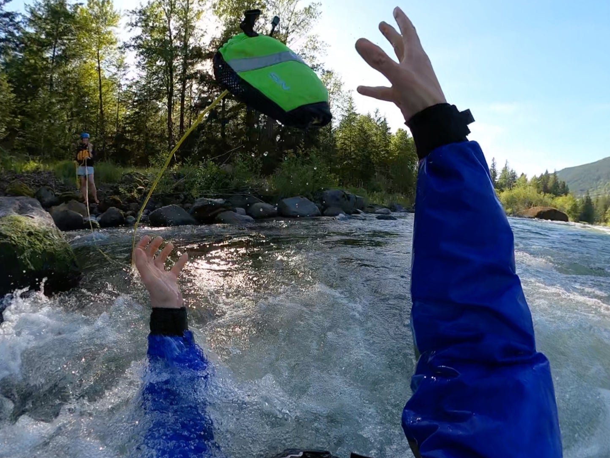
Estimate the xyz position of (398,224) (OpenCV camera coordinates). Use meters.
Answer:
(2.47, -0.11, 13.29)

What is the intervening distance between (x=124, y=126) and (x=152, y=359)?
1108 inches

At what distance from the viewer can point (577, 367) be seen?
113 inches

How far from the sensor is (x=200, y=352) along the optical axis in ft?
7.89

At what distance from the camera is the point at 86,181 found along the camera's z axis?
1099 cm

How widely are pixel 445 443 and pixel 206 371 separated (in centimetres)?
162

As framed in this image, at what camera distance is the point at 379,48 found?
4.00ft

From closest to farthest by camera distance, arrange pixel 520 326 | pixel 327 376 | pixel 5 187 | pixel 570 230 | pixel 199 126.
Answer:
pixel 520 326
pixel 327 376
pixel 5 187
pixel 570 230
pixel 199 126

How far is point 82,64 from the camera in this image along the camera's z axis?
92.5 feet

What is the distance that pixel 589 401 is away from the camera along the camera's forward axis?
8.25ft

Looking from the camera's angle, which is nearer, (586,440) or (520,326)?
(520,326)

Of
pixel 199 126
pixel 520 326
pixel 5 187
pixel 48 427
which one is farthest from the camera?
pixel 199 126

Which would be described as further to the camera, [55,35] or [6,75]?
[55,35]

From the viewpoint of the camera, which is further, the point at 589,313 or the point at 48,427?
the point at 589,313

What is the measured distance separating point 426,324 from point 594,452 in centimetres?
161

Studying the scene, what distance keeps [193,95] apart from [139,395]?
26.6m

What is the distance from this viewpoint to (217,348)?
127 inches

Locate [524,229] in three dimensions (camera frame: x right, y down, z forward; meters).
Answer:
(6.13, 0.04, 14.12)

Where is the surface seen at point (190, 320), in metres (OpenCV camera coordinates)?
(-0.89, 0.71, 3.82)

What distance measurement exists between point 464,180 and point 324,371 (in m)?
2.03

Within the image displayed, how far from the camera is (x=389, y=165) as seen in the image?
31.5m

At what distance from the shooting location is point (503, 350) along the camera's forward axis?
1.04 m

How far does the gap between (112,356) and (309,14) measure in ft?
86.7
